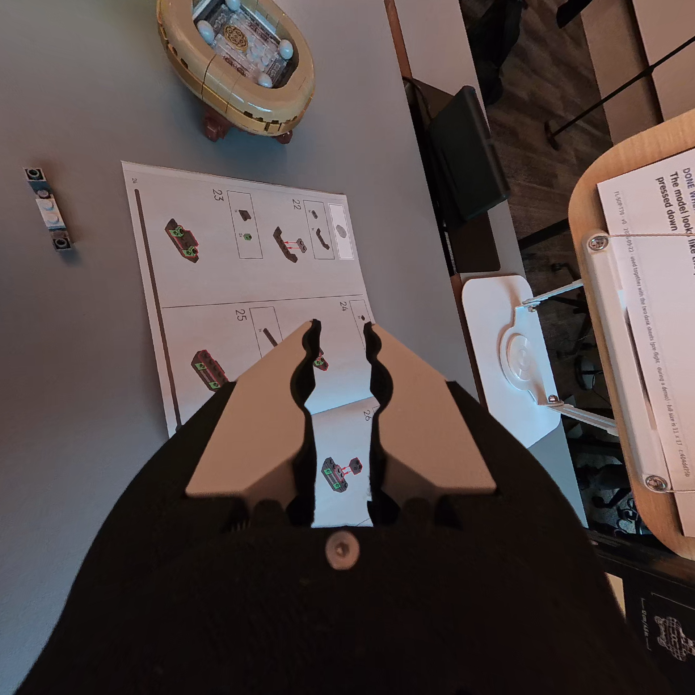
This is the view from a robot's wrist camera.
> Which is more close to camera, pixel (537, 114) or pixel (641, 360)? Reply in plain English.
The nearer one is pixel (641, 360).
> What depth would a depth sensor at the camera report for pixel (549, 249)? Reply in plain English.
It's roughly 2.088 meters from the lens.
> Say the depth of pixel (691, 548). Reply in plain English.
It's roughly 0.225 meters from the lens.
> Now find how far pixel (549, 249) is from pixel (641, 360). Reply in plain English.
It's about 2.333 meters.
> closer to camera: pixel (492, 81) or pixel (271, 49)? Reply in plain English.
Looks like pixel (271, 49).
